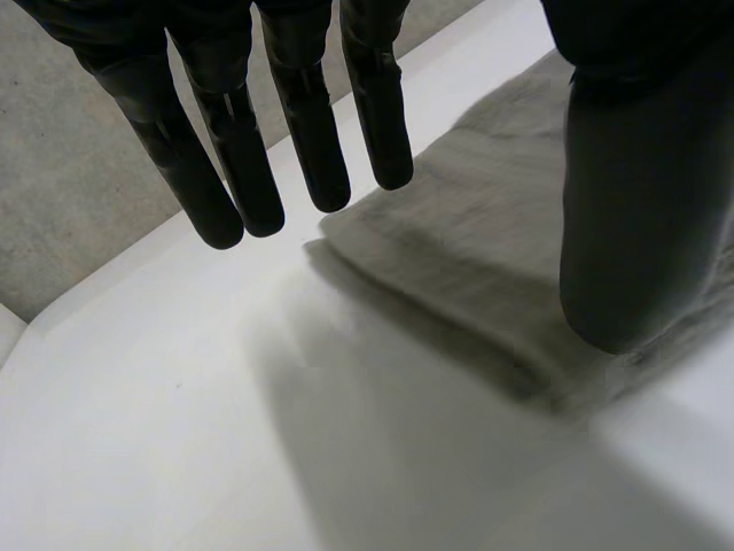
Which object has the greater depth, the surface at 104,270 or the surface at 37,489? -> The surface at 104,270.
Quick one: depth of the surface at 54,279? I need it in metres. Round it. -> Around 0.59 m.
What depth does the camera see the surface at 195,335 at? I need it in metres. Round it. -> Around 0.30 m.
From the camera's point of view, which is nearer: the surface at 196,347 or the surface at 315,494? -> The surface at 315,494.
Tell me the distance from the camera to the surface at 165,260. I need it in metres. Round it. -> Around 0.47 m.
